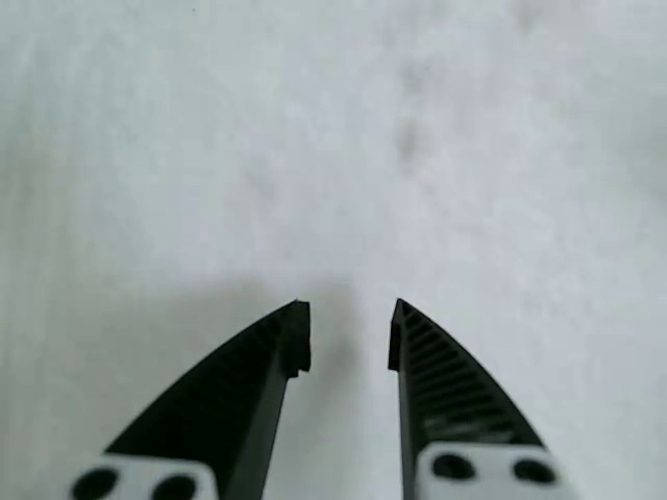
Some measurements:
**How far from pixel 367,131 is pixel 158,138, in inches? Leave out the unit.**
2.7

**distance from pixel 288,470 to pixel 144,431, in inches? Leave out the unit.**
2.8

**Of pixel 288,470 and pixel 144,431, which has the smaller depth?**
pixel 144,431

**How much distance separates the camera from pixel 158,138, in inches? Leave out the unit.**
6.2

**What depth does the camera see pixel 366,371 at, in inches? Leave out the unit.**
5.8

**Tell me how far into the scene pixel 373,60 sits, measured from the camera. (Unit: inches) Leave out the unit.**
6.3

